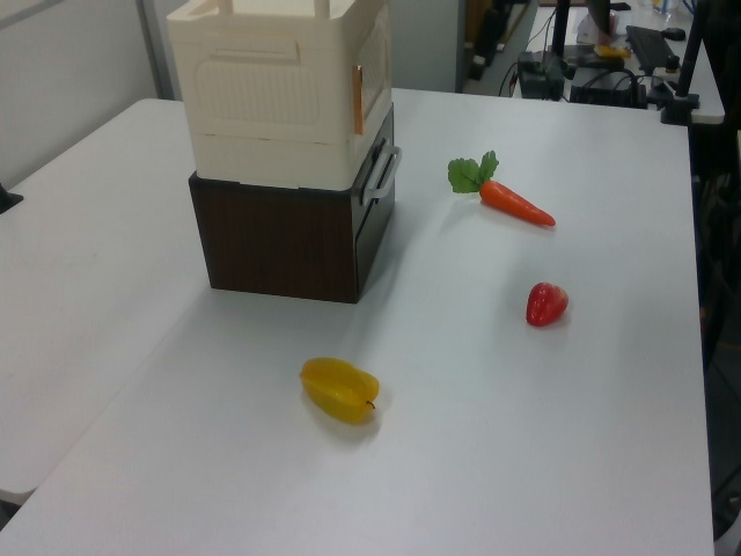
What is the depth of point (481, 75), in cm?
107.7
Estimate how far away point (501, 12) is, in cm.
103.4
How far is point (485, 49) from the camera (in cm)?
103.3
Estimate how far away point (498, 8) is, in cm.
103.4
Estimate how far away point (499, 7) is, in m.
1.032
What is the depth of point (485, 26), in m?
1.020
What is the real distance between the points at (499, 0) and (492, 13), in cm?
3.2
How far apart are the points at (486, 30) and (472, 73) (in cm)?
7.1
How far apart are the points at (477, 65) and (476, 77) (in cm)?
2.0
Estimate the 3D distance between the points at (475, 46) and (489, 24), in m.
0.036
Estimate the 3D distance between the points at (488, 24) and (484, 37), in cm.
3.6
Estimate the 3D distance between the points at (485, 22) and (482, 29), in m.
0.011
